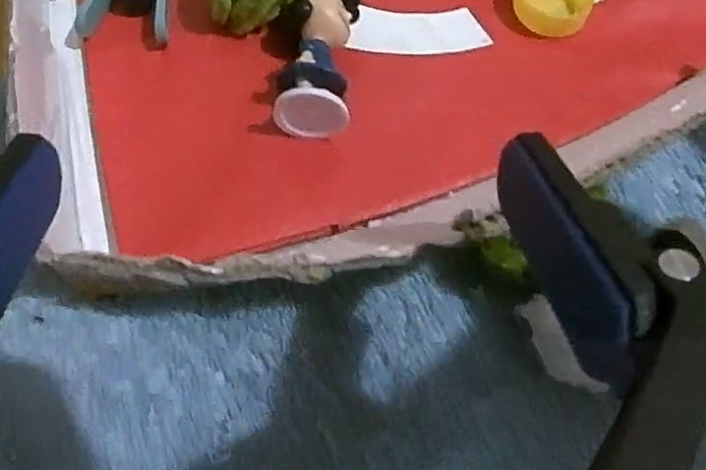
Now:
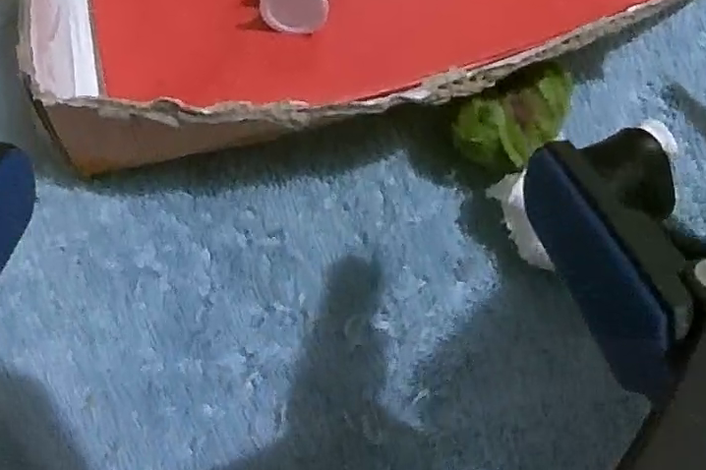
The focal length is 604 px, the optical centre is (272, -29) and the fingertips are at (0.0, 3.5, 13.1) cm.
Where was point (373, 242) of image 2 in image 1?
[394, 363]
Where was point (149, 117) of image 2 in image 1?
[154, 276]
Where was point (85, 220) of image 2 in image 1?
[93, 343]
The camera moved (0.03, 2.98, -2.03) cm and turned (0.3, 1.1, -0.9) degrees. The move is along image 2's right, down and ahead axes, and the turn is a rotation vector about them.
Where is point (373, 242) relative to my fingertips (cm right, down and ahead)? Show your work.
In image 1: (394, 363)
Lens distortion: too large to triangulate
Estimated depth ~ 15.2 cm
Right of the camera ~ 2.7 cm
Down from the camera ~ 7.4 cm
Offset = (right, down, depth) - fingertips = (2.7, 7.4, 15.2) - (0.0, 3.5, 13.1) = (2.7, 3.9, 2.1) cm
Between the fingers? no
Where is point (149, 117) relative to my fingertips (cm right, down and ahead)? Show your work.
In image 1: (154, 276)
Lens distortion: too large to triangulate
Estimated depth ~ 13.2 cm
Right of the camera ~ -2.8 cm
Down from the camera ~ 3.3 cm
Offset = (right, down, depth) - fingertips = (-2.8, 3.3, 13.2) - (0.0, 3.5, 13.1) = (-2.8, -0.2, 0.1) cm
Between the fingers? maybe
